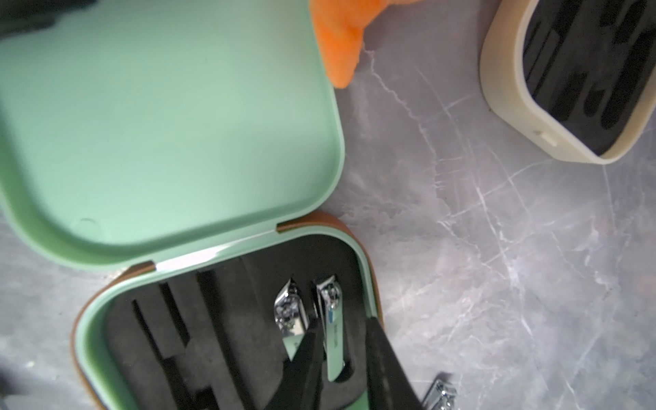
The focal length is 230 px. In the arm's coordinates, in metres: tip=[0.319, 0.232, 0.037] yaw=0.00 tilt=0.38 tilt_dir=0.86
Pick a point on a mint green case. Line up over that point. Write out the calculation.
Mint green case: at (159, 124)
Going straight down, the gripper lands at: (325, 309)
Gap right in the image: about -0.062 m
Gap up in the image: about 0.077 m
Image right, in the arm's axes = (cos(yaw), sin(yaw)) = (cos(0.00), sin(0.00)) = (1.000, 0.000)
Image up, in the arm's axes = (-sin(yaw), cos(yaw)) = (0.000, 1.000)
Move = gap right * image right + gap up * image up = -0.062 * (1.000, 0.000) + 0.077 * (0.000, 1.000) = (-0.062, 0.077) m
Target = tip + move = (0.319, 0.232) + (-0.062, 0.077) = (0.257, 0.309) m
Distance to move = sqrt((-0.062)^2 + 0.077^2) = 0.099 m
Lined up to begin with (within 0.02 m)? 0.099 >= 0.02, so no
